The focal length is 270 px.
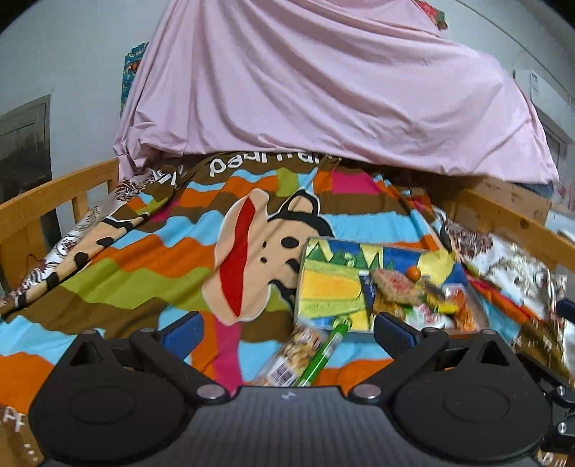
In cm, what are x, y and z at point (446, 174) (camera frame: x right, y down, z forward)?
(49.1, -23.6, 71.0)

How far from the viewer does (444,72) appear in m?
0.594

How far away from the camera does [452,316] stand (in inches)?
15.94

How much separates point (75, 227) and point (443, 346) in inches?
25.07

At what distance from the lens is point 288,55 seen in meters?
0.686

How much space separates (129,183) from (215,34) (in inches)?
24.06

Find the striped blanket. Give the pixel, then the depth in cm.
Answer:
(151,266), 37.5 cm

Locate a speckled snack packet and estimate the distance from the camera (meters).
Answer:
(292,353), 0.310 meters

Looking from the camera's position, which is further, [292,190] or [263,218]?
[292,190]

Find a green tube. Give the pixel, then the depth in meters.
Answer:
(321, 353), 0.325 meters

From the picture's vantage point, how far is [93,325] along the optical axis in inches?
9.66

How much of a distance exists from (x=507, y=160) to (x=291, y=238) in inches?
30.09

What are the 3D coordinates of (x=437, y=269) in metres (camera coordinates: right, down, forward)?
(0.339, 0.046, 0.543)

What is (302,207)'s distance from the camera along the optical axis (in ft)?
2.054

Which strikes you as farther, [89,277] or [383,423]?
[89,277]

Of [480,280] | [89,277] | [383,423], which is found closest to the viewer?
[383,423]

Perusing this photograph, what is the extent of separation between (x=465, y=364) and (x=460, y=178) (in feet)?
3.037

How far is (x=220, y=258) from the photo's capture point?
0.437m

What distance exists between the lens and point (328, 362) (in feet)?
1.151

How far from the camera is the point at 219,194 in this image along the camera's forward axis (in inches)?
22.11

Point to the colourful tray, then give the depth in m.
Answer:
[324,283], 0.504 m
